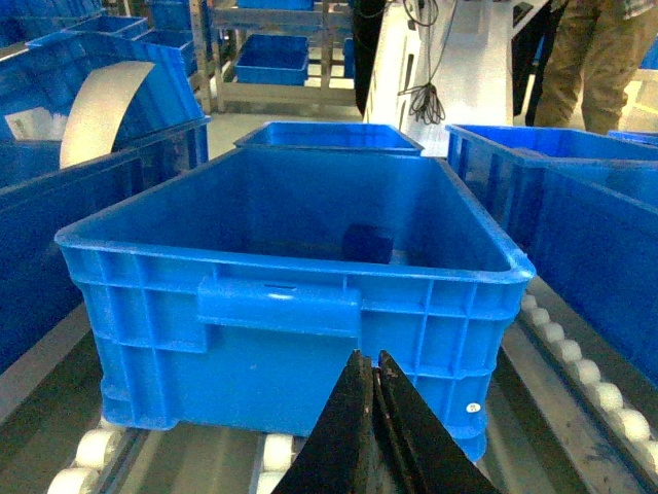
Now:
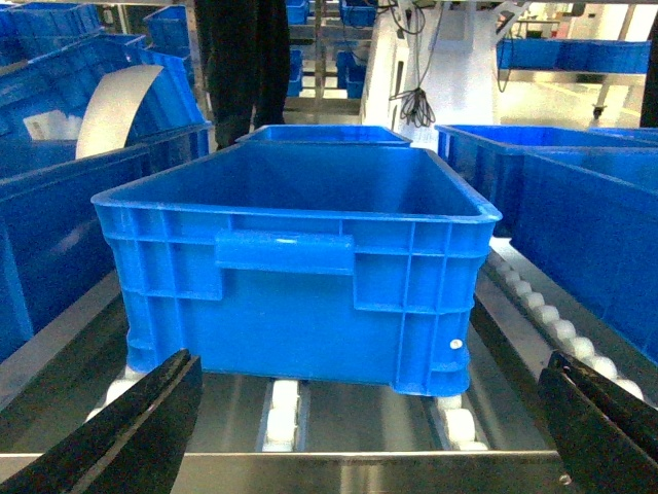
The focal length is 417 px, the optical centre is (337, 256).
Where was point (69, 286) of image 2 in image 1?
[44, 312]
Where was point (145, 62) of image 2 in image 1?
[138, 55]
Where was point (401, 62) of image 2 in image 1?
[411, 55]
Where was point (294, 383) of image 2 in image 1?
[288, 439]
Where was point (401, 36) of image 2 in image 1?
[412, 27]
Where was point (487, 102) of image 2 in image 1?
[501, 99]
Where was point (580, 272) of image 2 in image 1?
[605, 304]
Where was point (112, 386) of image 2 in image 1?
[84, 439]
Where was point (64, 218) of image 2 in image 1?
[38, 238]
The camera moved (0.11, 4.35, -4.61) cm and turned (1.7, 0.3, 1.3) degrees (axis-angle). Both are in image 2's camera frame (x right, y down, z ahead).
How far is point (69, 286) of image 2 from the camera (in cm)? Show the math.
Match in image 1: (44, 312)
Lens distortion: small
With the camera's turn undone = (44, 312) rotated by (-1.7, -0.3, -1.3) degrees = (41, 332)
Disparity in y = 332 − 286 = 46 px
Pixels from centre = 332 − 256 = 76 px
Depth = (focal length × move down − pixels from centre × move ahead) / disparity = (417 × 4.35 − 76 × (-4.61)) / 46 = (1813.95 − (-350.36)) / 46 = 2164.31 / 46 = 47.1 cm
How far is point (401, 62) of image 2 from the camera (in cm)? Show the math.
Match in image 1: (411, 55)
Lens distortion: small
With the camera's turn undone = (411, 55) rotated by (-1.7, -0.3, -1.3) degrees = (403, 69)
Disparity in y = 69 − 62 = 7 px, too small to triangulate
Depth by eye ≈ 140.6 cm
